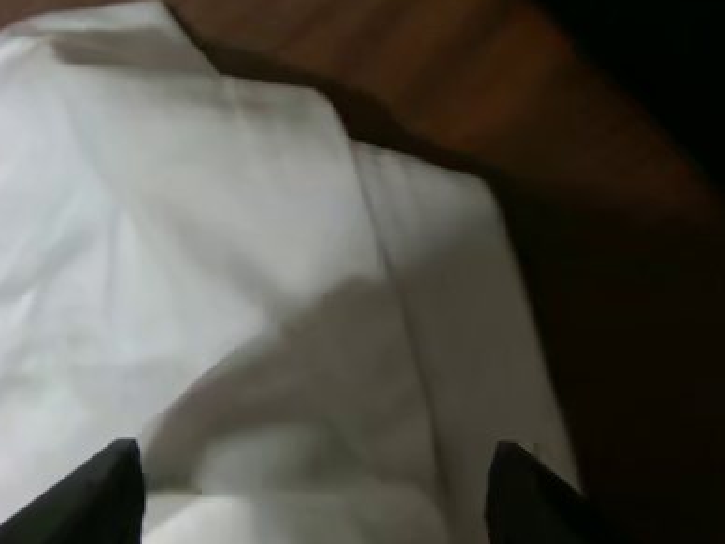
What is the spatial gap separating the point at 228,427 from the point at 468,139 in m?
0.080

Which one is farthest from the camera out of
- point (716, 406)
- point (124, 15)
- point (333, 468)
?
point (124, 15)

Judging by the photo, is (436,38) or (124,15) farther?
(124,15)

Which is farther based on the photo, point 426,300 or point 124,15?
point 124,15

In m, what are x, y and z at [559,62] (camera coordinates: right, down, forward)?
(0.039, -0.042, 0.123)

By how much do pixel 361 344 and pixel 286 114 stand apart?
0.053m

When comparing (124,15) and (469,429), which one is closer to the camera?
(469,429)

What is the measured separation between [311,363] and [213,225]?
0.041 m

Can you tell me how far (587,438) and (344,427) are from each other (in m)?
0.045

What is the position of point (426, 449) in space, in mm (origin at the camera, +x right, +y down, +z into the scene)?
(12, 34, 116)

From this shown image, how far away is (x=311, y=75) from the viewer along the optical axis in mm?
150

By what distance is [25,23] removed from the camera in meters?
0.214

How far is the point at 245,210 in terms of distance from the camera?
0.137 metres

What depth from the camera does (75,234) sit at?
174 millimetres

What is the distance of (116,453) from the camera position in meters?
0.084

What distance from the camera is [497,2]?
132 millimetres

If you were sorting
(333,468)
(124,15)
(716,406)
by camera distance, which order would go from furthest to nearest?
1. (124,15)
2. (333,468)
3. (716,406)

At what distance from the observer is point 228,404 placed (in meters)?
0.134

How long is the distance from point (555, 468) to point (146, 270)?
0.353 ft

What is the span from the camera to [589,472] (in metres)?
0.104

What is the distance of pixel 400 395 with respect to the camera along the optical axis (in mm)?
121

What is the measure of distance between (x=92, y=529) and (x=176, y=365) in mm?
75

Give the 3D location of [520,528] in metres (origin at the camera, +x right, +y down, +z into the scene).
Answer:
(0.021, 0.034, 0.083)
